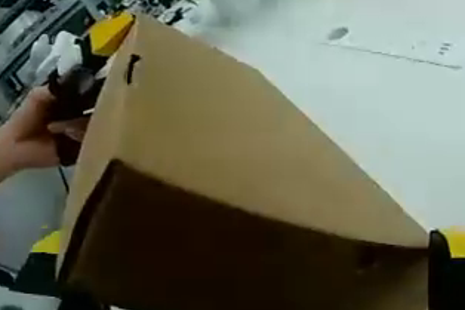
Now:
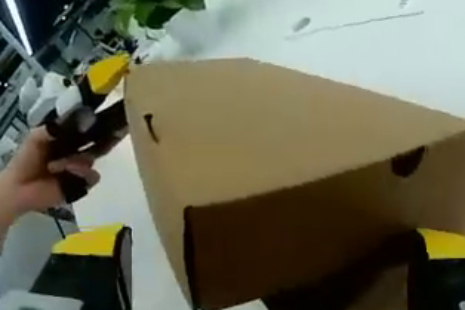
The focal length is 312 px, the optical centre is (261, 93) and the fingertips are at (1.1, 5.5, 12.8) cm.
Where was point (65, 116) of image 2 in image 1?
[66, 76]
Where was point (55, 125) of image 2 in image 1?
[57, 84]
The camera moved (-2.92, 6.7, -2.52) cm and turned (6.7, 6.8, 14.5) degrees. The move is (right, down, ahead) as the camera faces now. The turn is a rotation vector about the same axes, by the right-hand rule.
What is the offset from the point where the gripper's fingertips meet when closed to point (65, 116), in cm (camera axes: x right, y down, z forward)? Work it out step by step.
In image 1: (66, 76)
Lens distortion: too large to triangulate
Depth by eye ≈ 26.2 cm
Right of the camera ≈ -19.3 cm
Down from the camera ≈ 2.3 cm
Offset = (right, down, depth) - fingertips = (-19.3, 2.3, 26.2) - (1.1, 5.5, 12.8) = (-20.4, -3.2, 13.4) cm
Would closing now pinch that exact spot? no
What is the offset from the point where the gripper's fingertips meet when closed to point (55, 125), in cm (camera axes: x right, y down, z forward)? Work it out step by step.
In image 1: (57, 84)
Lens distortion: too large to triangulate
Depth by eye ≈ 27.0 cm
Right of the camera ≈ -21.4 cm
Down from the camera ≈ 3.3 cm
Offset = (right, down, depth) - fingertips = (-21.4, 3.3, 27.0) - (1.1, 5.5, 12.8) = (-22.5, -2.2, 14.2) cm
Would closing now pinch that exact spot? no
